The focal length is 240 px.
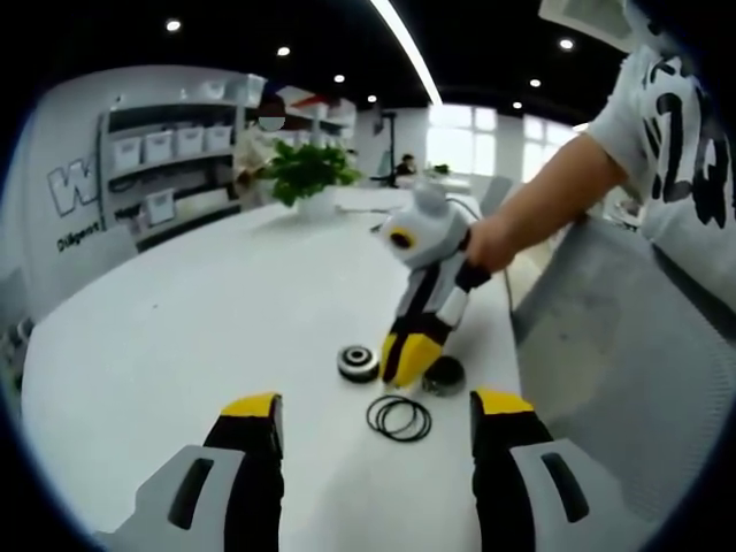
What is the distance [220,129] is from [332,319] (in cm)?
235.8

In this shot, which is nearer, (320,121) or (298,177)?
(298,177)

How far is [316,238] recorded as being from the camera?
0.656 metres

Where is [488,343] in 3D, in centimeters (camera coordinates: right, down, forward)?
(14.3, 7.5, 27.5)

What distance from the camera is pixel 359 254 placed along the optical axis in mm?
542

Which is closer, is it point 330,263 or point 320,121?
point 330,263

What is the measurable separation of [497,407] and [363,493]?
122mm

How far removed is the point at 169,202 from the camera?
155.2 cm

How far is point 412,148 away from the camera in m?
4.628

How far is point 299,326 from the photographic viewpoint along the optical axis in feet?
1.014

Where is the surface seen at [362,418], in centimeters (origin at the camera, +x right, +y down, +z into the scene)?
(-0.9, 11.8, 19.1)

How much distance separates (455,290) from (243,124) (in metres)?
2.647

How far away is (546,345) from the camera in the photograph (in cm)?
24.7

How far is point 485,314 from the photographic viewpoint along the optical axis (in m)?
0.333

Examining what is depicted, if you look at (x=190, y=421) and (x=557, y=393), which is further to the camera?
(x=557, y=393)

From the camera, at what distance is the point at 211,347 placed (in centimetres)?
25.7

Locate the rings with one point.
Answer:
(399, 418)

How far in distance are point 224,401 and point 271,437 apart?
174mm
